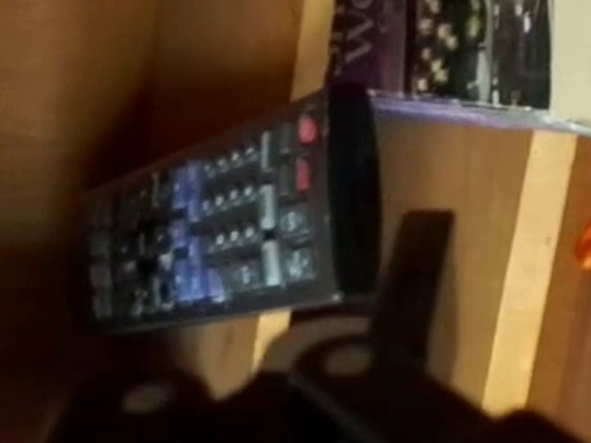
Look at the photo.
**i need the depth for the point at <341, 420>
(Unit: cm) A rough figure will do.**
About 11cm

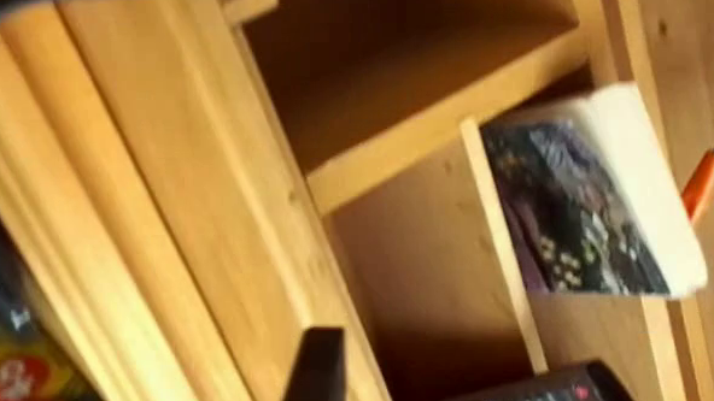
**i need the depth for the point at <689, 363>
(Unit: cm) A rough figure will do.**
About 68cm

